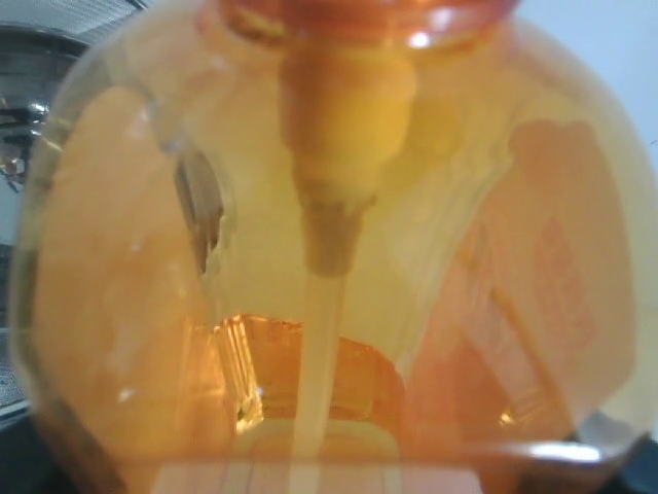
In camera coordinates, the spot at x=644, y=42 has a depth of 12.0 inches.
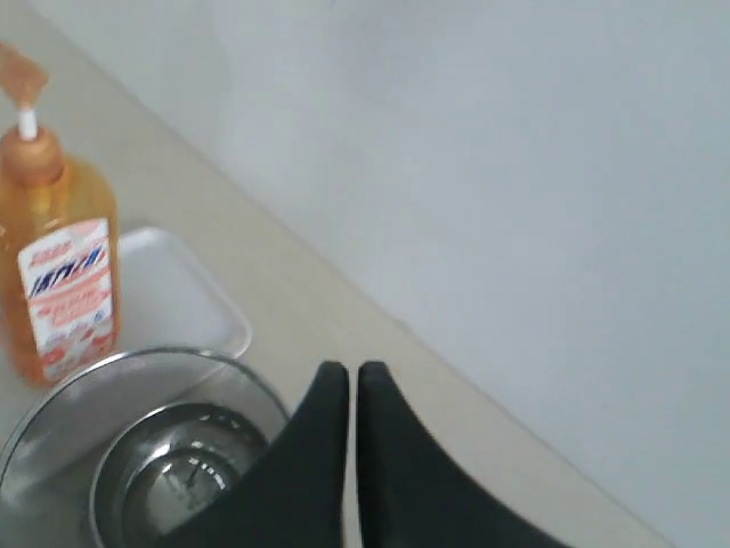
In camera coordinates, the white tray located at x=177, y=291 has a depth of 24.6 inches.
